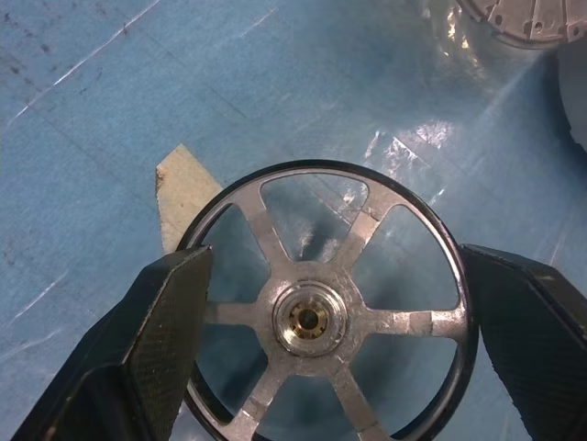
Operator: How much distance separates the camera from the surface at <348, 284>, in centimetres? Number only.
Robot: 9.2
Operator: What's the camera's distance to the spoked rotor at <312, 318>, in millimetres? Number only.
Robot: 91
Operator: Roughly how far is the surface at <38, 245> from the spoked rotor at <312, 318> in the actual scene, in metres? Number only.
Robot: 0.093
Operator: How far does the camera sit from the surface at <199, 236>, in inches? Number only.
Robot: 4.2
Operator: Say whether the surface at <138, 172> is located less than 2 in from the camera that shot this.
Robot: No.
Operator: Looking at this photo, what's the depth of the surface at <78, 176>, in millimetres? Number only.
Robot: 121
